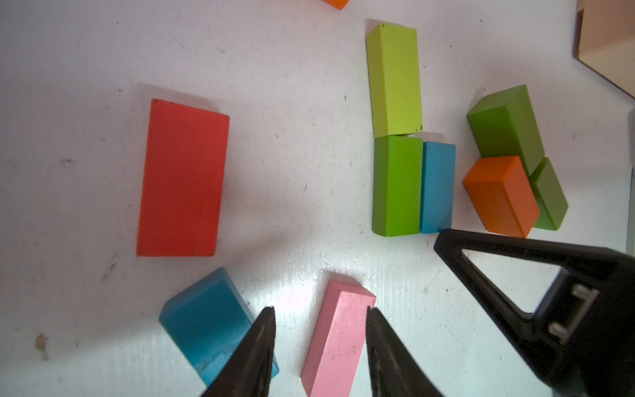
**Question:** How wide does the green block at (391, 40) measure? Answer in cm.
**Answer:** 3.2 cm

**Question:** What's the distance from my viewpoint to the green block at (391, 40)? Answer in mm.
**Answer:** 132 mm

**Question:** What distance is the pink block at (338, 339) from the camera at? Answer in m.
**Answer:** 0.131 m

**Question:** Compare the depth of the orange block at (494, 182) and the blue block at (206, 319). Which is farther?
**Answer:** the orange block

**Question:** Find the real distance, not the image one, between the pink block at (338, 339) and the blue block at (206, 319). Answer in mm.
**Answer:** 75 mm

